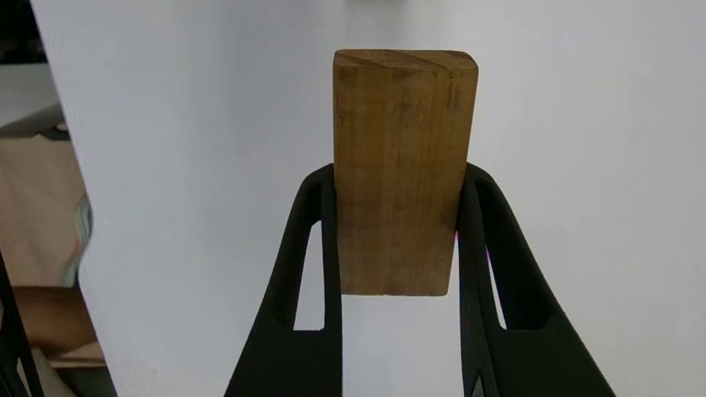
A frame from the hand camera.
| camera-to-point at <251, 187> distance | 336 mm |
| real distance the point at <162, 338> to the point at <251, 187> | 162 mm |
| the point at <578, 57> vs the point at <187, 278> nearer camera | the point at <578, 57> |
